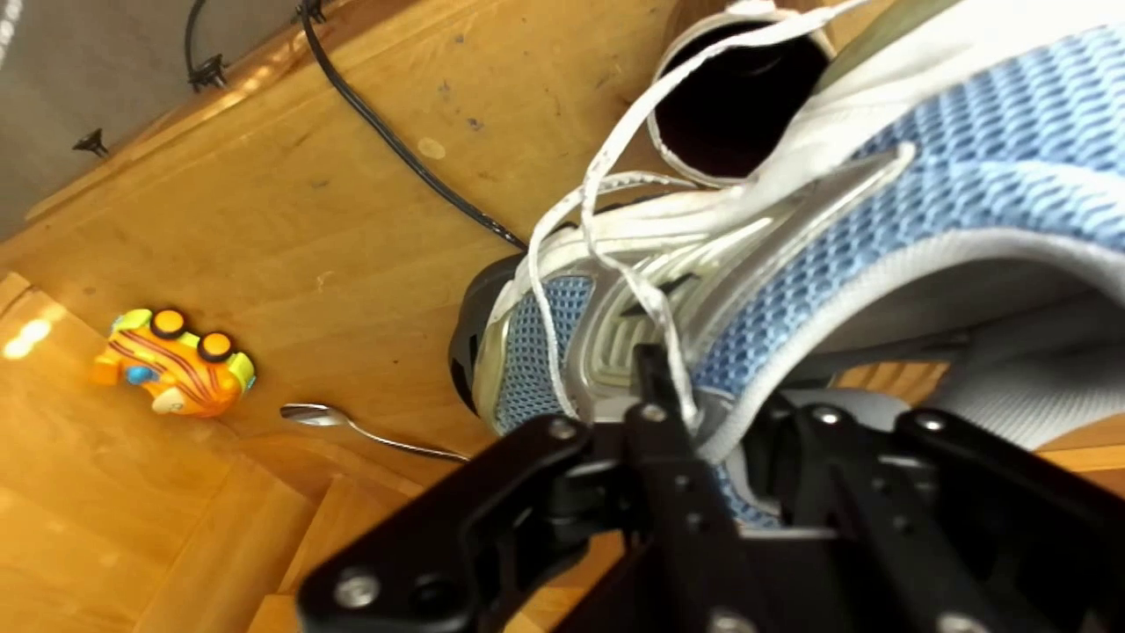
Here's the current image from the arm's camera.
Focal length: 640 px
The span of the orange toy from edge to edge is 0.078 m.
The estimated depth of the orange toy from the camera is 0.573 m.
